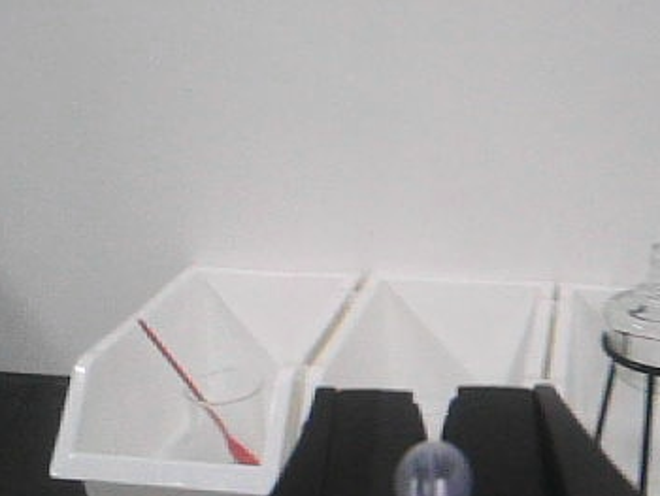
The pale bulb seen at (434,495) and the spot at pixel (491,117): which of them is farther from the lens? Reply in plain English.

That's the spot at pixel (491,117).

What depth does the camera see the spot at pixel (530,285) at? Roughly is fine. Reply in plain English.

I'd estimate 732 millimeters.

Does the spot at pixel (48,231) lie farther from the camera than the spot at pixel (106,380)? Yes or no?

Yes.

How far would I have to move to get from the spot at pixel (257,134) to the pale bulb seen at (434,495) in a straight line? Roughly is fine. Reply in plain English.

Close to 677 millimeters.

